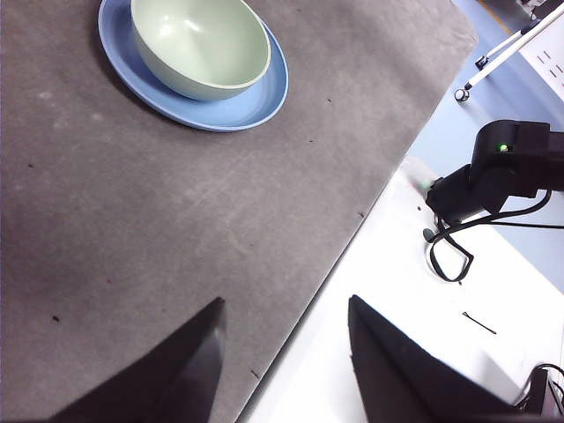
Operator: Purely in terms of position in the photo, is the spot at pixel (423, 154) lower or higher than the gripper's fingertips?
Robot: Higher.
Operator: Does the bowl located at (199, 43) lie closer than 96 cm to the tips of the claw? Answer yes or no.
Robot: yes
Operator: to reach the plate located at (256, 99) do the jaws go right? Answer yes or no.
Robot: no
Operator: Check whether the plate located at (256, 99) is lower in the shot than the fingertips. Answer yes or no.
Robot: No.
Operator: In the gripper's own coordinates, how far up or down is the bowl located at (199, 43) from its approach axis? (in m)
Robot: Up: 0.09 m.
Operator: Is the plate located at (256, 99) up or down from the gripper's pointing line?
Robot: Up.
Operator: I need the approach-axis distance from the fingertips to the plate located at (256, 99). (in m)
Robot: Roughly 0.37 m.
